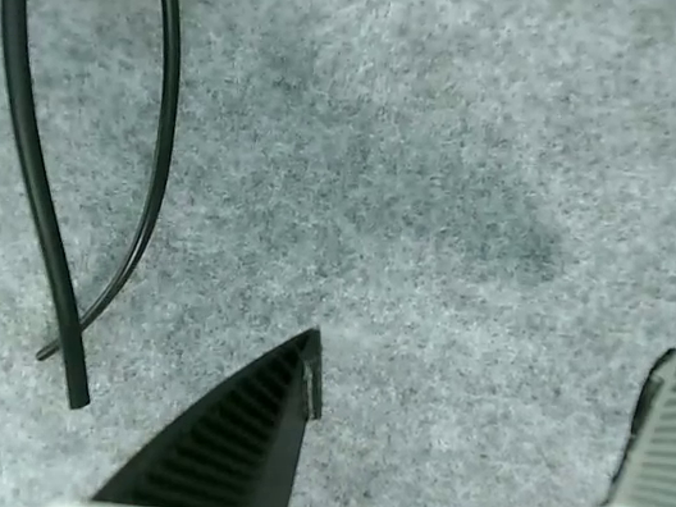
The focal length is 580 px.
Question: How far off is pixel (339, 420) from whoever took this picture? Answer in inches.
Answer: About 6.2 in from the camera.

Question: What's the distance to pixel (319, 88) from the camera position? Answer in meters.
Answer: That's 0.147 m.

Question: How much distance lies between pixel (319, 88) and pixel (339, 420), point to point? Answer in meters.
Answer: Best guess: 0.088 m.

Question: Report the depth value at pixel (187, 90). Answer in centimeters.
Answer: Roughly 15.5 cm from the viewpoint.

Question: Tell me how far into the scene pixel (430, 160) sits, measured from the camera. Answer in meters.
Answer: The depth is 0.143 m.

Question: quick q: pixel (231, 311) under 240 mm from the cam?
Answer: Yes.

